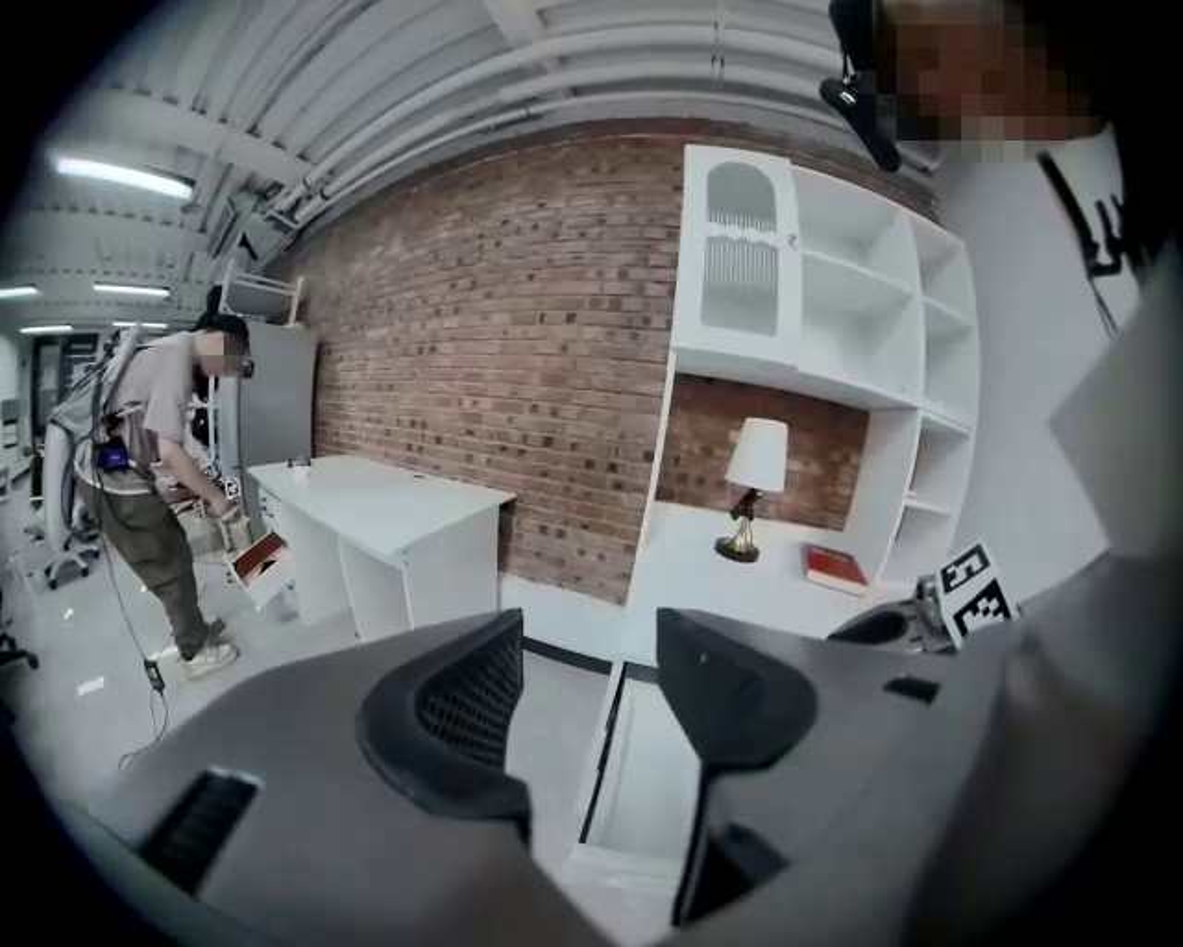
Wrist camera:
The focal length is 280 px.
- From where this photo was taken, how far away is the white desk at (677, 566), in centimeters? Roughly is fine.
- 64 cm
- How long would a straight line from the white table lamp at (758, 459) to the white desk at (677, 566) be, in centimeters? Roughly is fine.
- 33 cm
